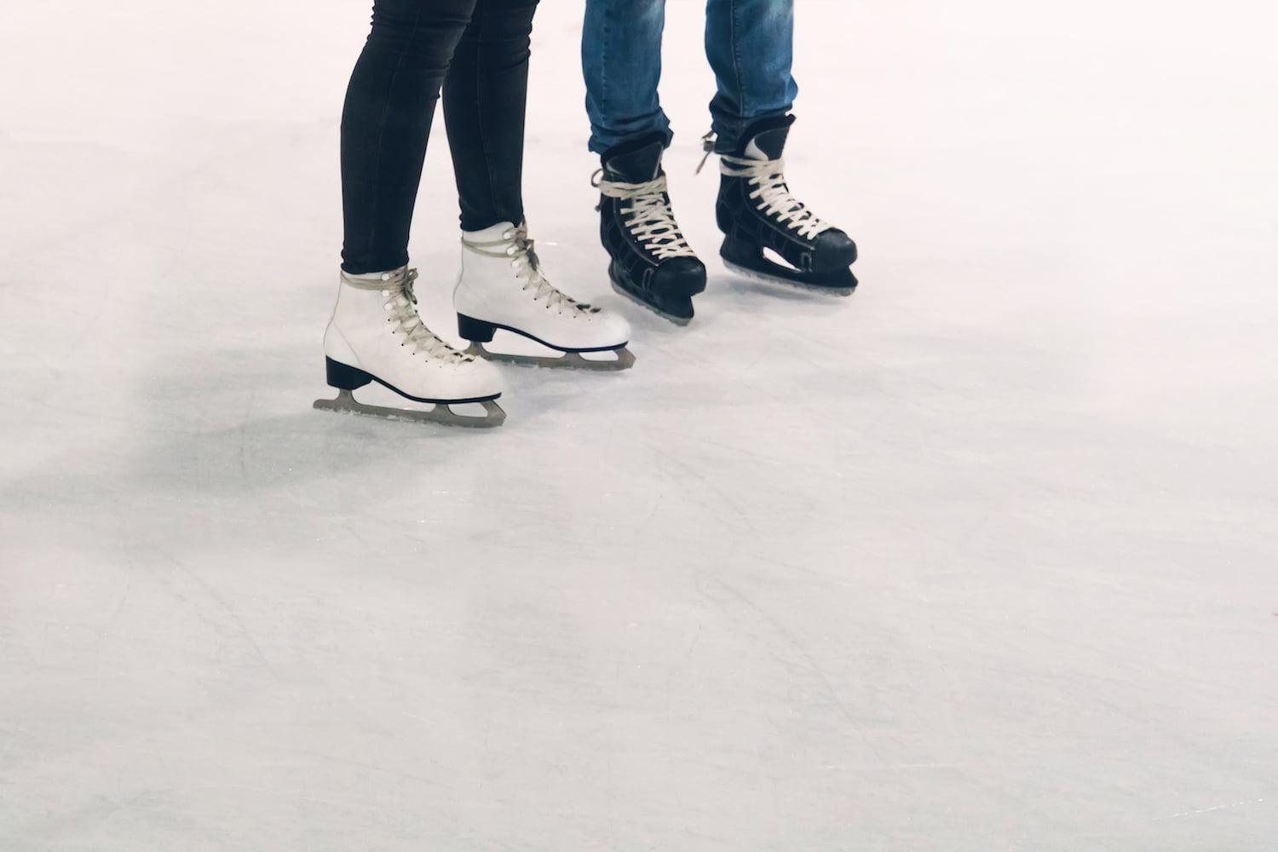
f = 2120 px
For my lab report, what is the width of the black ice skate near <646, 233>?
0.13 meters
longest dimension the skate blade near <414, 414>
0.28 meters
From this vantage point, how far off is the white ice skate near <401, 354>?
3.05 meters
